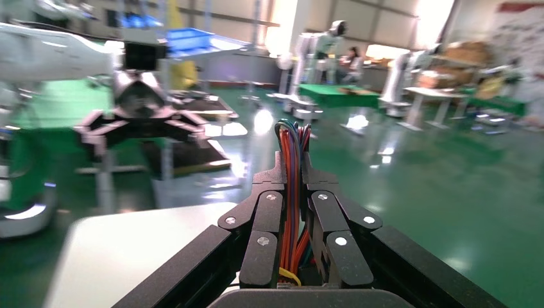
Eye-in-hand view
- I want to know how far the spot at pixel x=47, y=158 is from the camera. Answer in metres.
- 1.32 metres
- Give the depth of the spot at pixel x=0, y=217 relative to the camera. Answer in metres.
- 1.50 metres
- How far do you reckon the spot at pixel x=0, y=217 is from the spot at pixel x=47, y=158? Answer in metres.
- 0.54 metres
